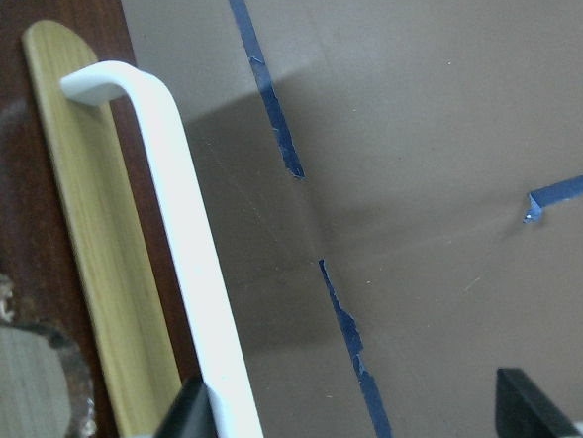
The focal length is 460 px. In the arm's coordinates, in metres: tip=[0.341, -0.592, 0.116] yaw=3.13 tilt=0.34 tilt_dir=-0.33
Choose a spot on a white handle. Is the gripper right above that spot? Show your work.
White handle: at (178, 207)
Spot straight below the gripper: (403, 317)
Gap right in the picture ~ -0.043 m
Gap up in the picture ~ 0.062 m
Picture right, in the arm's axes = (cos(yaw), sin(yaw)) = (cos(3.13), sin(3.13)) = (-1.000, 0.012)
Picture up, in the arm's axes = (-sin(yaw), cos(yaw)) = (-0.012, -1.000)
Move = gap right * picture right + gap up * picture up = -0.043 * (-1.000, 0.012) + 0.062 * (-0.012, -1.000) = (0.042, -0.063) m
Goal = tip + move = (0.341, -0.592) + (0.042, -0.063) = (0.383, -0.655) m
Length of the move = sqrt(0.042**2 + (-0.063)**2) = 0.076 m
Lined up (within 0.02 m)? 0.076 >= 0.02, so no
